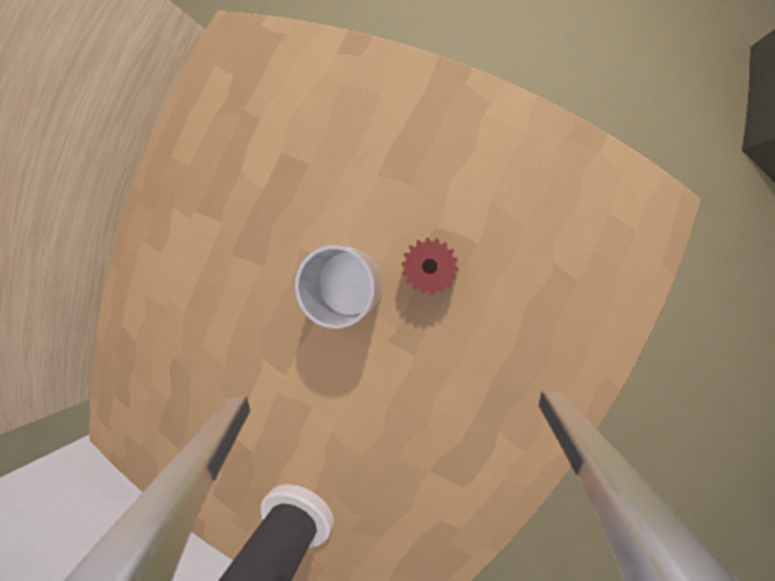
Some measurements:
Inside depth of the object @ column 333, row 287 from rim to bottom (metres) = 0.045
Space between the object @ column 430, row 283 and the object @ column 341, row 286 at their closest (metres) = 0.020
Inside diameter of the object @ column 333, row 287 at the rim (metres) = 0.062
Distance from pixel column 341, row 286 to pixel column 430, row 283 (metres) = 0.085
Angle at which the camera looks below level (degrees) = 79
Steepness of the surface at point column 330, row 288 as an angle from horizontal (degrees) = 0
